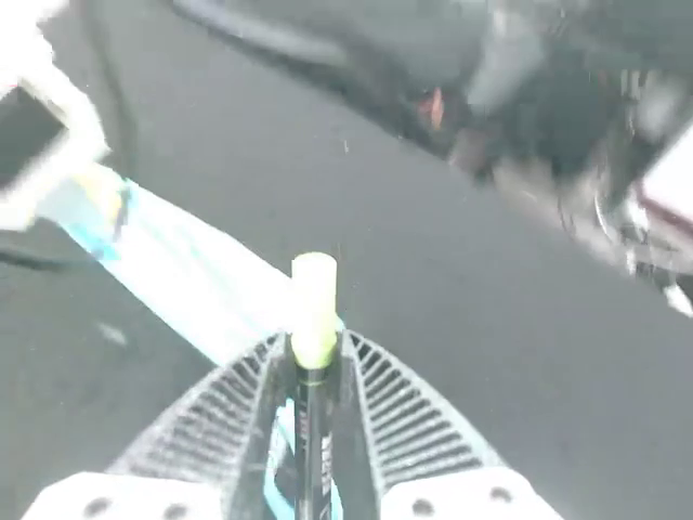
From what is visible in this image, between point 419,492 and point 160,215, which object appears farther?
point 160,215

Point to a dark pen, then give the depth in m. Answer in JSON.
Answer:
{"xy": [313, 315], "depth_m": 0.123}

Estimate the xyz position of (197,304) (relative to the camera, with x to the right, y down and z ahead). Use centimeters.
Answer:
(-12.0, 3.4, 36.9)

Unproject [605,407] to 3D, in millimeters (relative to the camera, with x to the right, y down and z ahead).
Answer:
(195, 115, 382)

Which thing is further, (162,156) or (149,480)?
(162,156)

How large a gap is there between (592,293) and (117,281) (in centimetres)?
40.2

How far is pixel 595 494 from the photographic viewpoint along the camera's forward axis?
34.5 cm

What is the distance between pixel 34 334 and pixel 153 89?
0.268 meters

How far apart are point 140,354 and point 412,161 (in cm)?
30.5

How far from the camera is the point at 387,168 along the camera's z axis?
0.484m

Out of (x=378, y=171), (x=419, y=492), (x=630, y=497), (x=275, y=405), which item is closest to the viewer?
(x=419, y=492)

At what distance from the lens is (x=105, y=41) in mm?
516

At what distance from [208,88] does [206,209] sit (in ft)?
0.516

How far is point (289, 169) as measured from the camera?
1.520 feet

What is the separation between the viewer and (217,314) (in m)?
0.367

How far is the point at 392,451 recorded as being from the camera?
0.288 feet

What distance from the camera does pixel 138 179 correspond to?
1.410 ft

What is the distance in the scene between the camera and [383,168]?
1.584 feet
